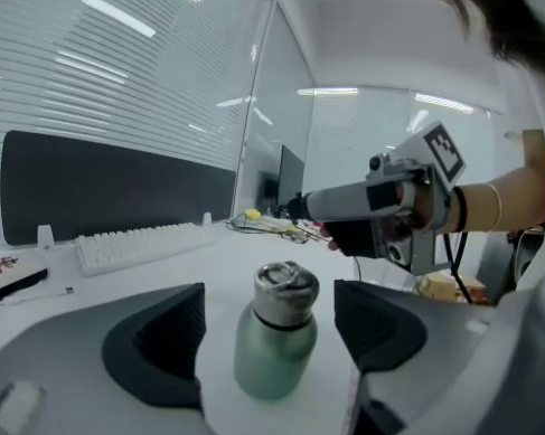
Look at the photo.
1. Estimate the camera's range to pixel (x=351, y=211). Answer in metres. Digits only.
0.116
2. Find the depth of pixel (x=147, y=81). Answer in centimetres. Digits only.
32.0
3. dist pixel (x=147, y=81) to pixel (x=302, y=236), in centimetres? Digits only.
77.1
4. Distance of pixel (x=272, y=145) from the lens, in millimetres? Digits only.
1108
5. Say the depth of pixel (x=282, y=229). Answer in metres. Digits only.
0.765
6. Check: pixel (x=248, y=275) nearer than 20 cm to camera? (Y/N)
N
